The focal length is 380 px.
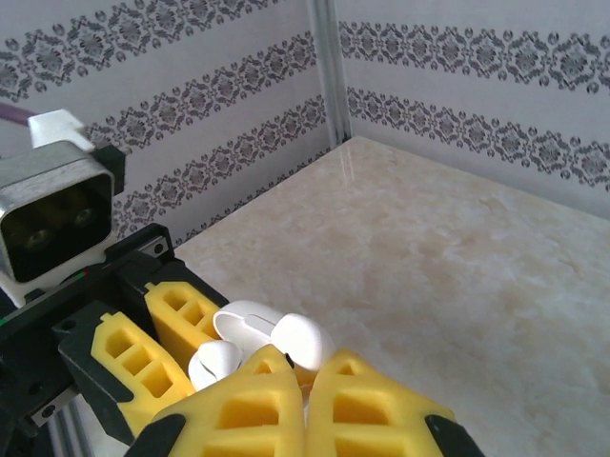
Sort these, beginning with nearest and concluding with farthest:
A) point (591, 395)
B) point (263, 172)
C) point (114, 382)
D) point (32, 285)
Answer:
point (114, 382)
point (32, 285)
point (591, 395)
point (263, 172)

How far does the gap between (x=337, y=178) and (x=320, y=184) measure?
0.123ft

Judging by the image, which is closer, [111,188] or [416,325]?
[111,188]

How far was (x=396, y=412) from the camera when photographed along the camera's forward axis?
6.5 centimetres

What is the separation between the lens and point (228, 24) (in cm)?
65.1

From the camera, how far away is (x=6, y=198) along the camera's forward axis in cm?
11.6

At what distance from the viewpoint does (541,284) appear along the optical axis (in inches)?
18.90

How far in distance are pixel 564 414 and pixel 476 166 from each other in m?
0.44

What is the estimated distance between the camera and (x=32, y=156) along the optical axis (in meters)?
0.13

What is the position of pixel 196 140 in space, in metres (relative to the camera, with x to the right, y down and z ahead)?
(-0.204, -0.174, 0.706)

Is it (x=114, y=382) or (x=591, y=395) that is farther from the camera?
(x=591, y=395)

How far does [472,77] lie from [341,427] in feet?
2.18

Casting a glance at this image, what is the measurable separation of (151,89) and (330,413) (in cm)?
66.6

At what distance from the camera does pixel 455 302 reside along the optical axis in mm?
487

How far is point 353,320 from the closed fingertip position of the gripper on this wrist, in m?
0.42

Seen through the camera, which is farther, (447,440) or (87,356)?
(87,356)

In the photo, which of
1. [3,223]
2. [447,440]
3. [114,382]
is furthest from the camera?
[114,382]

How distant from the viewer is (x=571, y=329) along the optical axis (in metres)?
0.43

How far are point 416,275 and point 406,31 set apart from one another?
0.43 metres

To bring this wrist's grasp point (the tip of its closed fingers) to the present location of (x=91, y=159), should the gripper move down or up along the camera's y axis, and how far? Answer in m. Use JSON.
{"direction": "up", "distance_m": 0.063}

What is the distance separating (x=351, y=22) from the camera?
729mm

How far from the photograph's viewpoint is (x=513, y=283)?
19.28 inches

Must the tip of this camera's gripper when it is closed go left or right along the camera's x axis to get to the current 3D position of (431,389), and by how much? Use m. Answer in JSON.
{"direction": "right", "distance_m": 0.138}

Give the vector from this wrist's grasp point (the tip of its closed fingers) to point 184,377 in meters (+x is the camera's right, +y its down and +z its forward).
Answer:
(-0.048, 0.022, 0.053)

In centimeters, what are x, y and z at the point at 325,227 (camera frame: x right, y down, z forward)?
(3.5, -0.9, 65.1)

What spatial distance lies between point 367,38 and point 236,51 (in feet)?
0.83

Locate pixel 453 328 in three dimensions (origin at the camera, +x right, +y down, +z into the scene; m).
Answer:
(0.182, 0.118, 0.458)
